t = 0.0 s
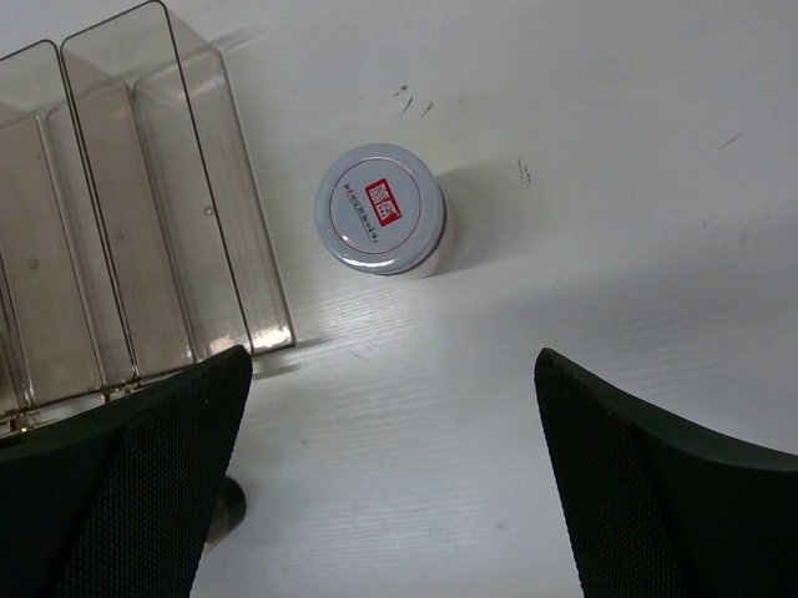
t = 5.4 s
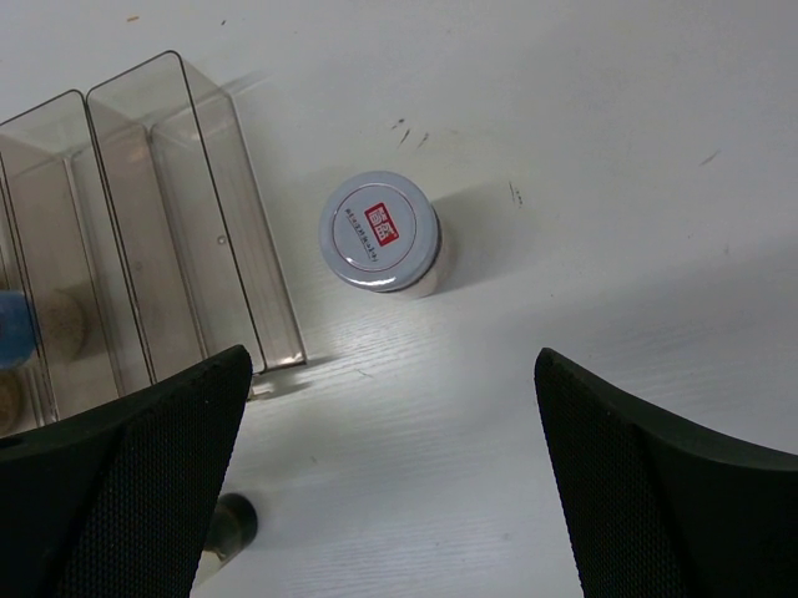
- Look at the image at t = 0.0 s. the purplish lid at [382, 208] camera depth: 9.0 inches
